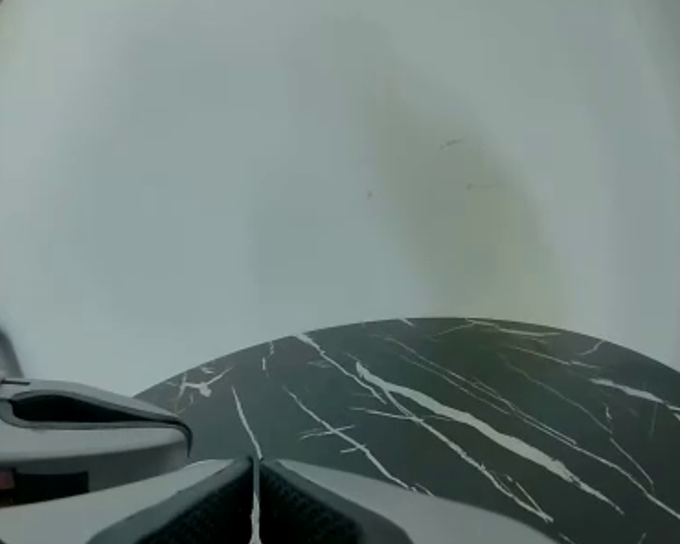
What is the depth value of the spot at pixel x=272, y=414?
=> 27.5 cm
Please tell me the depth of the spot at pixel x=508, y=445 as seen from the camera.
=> 18.8 cm
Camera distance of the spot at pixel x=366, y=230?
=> 49.8 cm
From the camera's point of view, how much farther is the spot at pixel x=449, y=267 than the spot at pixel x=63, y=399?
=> 40.4 cm
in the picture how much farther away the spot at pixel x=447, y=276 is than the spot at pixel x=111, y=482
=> 42.9 cm
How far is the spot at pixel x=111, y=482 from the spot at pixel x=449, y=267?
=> 51.2 cm
